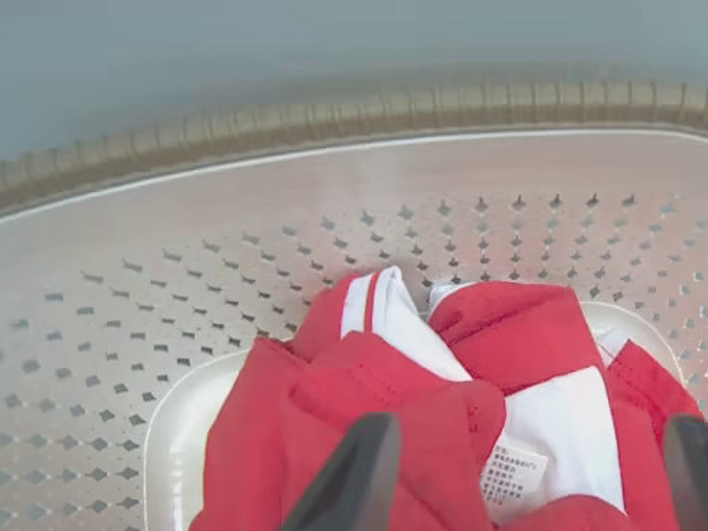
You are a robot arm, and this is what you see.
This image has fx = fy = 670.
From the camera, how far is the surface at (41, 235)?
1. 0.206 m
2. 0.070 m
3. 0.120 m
1
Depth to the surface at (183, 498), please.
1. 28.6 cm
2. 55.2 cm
1
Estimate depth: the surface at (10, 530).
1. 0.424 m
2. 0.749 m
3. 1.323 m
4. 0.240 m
4
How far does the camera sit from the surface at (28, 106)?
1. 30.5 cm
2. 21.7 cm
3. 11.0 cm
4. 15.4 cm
2
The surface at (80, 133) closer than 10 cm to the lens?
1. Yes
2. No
2
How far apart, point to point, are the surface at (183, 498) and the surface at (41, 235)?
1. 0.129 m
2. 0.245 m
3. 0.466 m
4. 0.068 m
1
